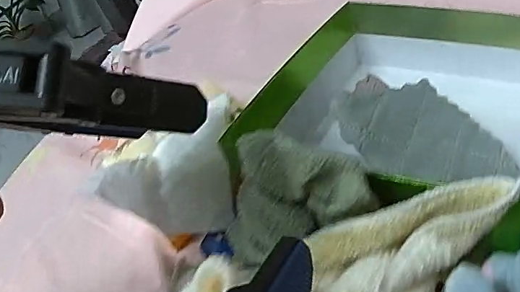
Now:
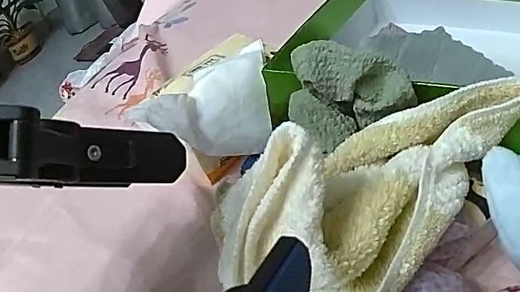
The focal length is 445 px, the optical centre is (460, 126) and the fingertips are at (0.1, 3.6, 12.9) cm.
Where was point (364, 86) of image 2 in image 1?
[317, 184]
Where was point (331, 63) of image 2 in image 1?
[276, 161]
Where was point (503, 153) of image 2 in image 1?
[472, 273]
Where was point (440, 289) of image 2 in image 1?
out of view
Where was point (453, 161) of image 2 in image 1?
[413, 280]
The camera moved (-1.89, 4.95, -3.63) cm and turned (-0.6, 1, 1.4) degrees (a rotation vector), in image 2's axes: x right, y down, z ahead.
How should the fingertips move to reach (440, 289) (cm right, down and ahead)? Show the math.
Same point in image 1: out of view, so can't triangulate
Depth ≈ 18.3 cm
Right of the camera ≈ -0.8 cm
Down from the camera ≈ 7.0 cm
From the fingertips = (right, down, depth) - fingertips = (-0.8, 7.0, 18.3) - (0.1, 3.6, 12.9) = (-0.9, 3.4, 5.4) cm
Between the fingers? no
